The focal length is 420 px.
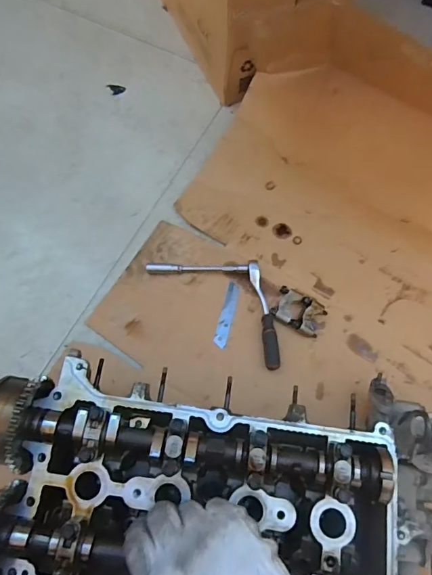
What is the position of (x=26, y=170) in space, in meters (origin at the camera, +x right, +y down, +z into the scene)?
(-0.318, -0.197, 0.717)

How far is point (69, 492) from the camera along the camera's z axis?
392 millimetres

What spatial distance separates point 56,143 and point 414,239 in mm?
609

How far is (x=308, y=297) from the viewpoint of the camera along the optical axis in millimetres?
575

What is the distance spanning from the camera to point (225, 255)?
0.618 m

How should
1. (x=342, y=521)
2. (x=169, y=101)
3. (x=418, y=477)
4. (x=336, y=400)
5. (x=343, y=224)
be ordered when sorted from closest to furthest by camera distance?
(x=342, y=521) → (x=418, y=477) → (x=336, y=400) → (x=343, y=224) → (x=169, y=101)

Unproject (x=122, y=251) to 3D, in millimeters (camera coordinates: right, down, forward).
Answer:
(-137, -52, 628)

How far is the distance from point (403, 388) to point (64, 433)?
1.363 ft

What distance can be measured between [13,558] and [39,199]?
0.500m

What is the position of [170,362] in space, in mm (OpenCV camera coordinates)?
(-59, 99, 555)

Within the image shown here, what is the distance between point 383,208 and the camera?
0.648m

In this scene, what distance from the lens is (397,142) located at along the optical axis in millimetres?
643

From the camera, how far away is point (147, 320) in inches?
22.53

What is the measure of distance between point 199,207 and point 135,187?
0.113 meters

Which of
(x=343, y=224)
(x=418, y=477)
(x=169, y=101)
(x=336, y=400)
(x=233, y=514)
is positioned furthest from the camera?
(x=169, y=101)

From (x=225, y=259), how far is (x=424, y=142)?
34.7 cm

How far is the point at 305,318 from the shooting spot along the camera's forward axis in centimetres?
56.7

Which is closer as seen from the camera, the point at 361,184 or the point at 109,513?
the point at 109,513

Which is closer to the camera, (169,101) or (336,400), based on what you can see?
(336,400)

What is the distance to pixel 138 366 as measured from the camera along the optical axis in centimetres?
55.5

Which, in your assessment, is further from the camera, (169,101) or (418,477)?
(169,101)

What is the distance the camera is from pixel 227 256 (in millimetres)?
617

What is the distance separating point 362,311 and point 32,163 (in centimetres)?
58.4
